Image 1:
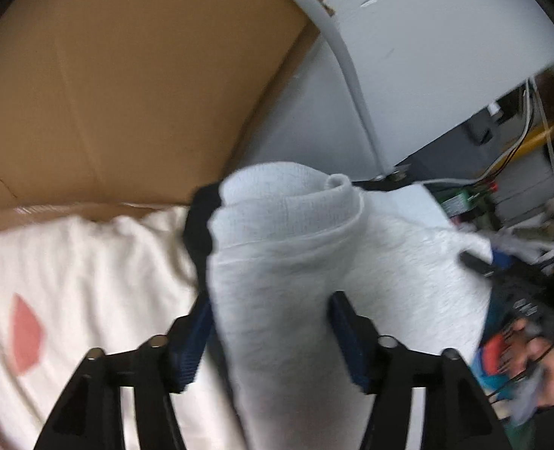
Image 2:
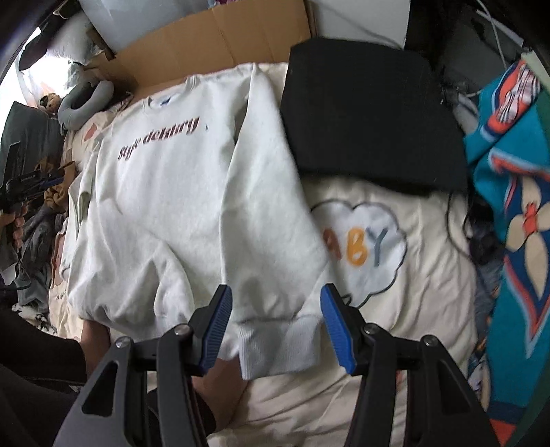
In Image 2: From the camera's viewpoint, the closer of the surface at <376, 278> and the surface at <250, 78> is the surface at <376, 278>.
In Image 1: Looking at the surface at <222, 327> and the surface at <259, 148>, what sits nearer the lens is the surface at <222, 327>.
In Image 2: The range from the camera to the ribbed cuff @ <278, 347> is 189 mm.
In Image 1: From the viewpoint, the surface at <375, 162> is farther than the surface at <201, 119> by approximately 100 mm.
